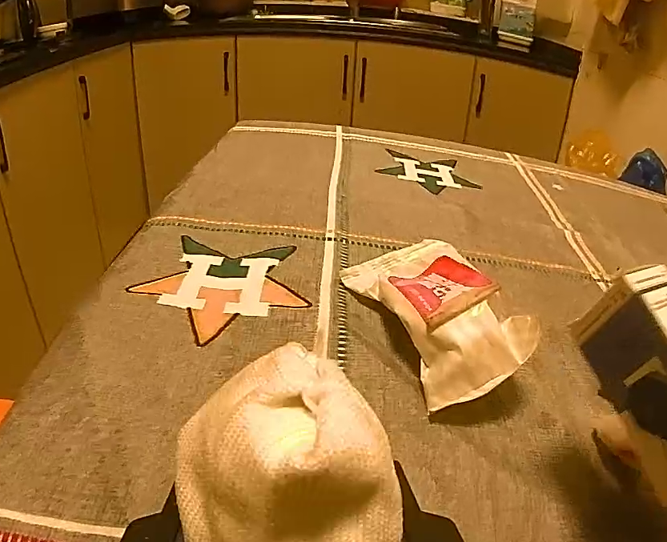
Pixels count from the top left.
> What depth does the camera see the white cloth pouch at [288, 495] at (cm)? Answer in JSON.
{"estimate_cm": 7.0}
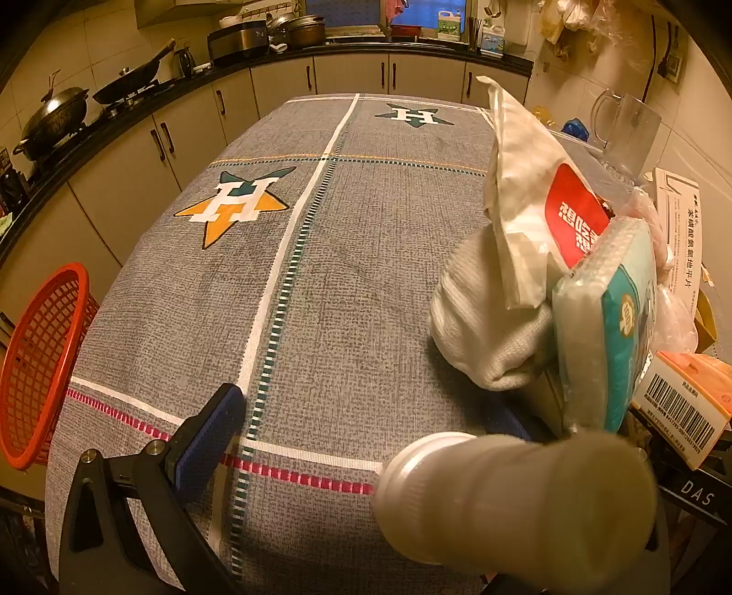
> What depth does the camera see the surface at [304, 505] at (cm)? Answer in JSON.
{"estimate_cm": 8.5}
